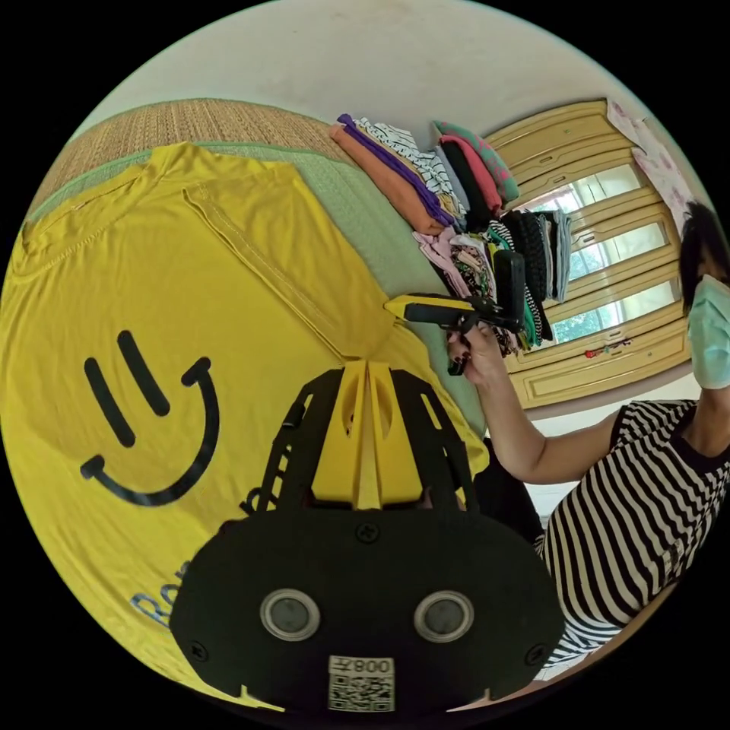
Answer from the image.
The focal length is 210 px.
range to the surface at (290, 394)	28.6 cm
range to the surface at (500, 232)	64.9 cm
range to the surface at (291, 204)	34.9 cm
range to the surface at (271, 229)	31.2 cm
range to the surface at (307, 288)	33.9 cm
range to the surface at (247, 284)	27.1 cm
